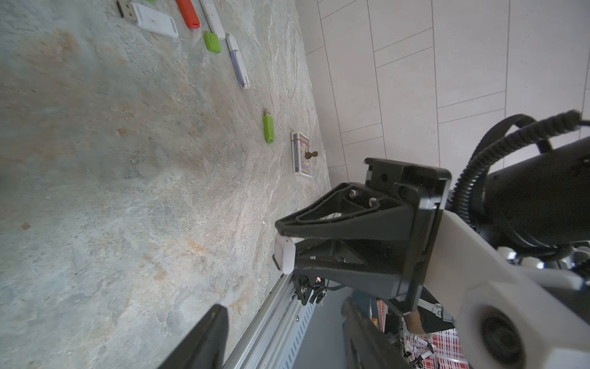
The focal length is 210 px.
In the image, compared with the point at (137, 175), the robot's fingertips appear lower.
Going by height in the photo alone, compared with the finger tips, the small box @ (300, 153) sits higher.
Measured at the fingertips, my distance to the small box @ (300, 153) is 0.370 m.
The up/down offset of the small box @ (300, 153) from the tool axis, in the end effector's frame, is 0.039 m down.
